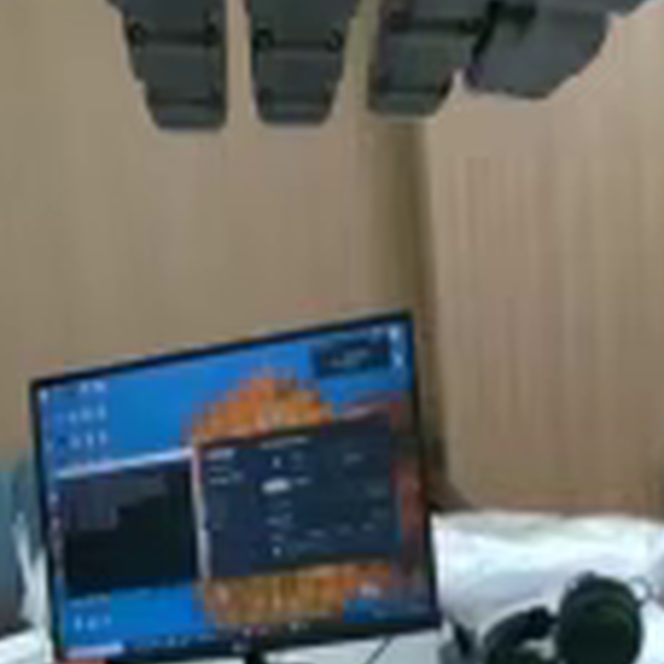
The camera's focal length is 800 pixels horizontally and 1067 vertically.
- Estimate how far from the lens the point at (532, 305) is. [m] Roughly is fine. Digits only.
= 2.6
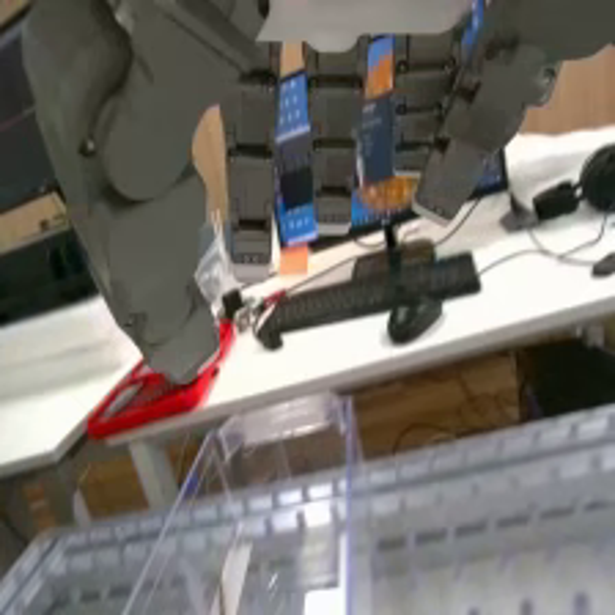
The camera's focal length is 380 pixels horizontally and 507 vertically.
- Estimate how far from the lens the point at (23, 218) is. [m] Roughly is fine. Digits only.
= 2.1
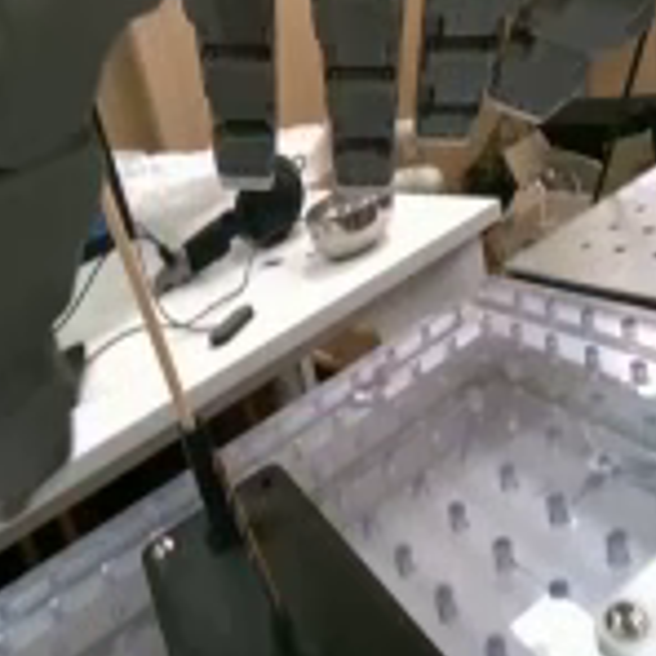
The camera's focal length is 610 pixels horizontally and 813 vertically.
- Estimate how far from the lens the point at (542, 254) is. [m] Roughly is fine. Digits only.
= 0.4
